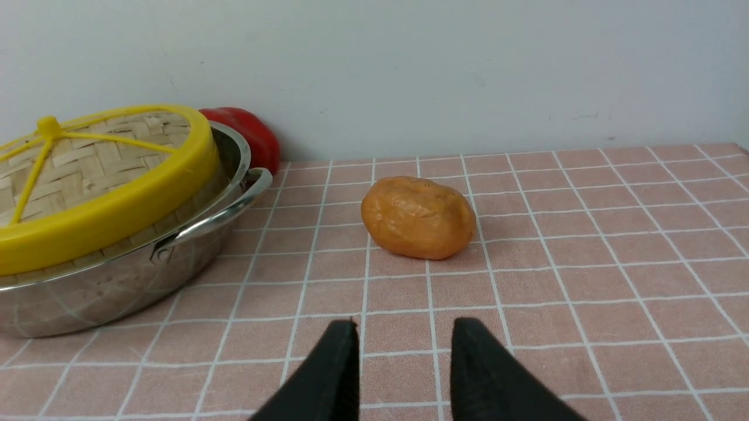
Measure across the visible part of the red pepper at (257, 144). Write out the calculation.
Physical size: about 8.1 cm
Opposite edges: (222, 107), (278, 167)
Size in pixels = sqrt((278 - 222)^2 + (167 - 107)^2) = 82 px
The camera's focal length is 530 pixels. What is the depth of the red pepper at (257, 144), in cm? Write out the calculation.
Distance from the camera = focal length * physical size / size in pixels = 530 * 8.1 / 82 = 52.4 cm
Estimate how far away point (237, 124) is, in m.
0.528
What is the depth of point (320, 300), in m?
0.389
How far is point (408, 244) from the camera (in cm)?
39.7
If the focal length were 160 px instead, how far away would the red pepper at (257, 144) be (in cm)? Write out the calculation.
Distance from the camera = focal length * physical size / size in pixels = 160 * 8.1 / 82 = 15.8 cm
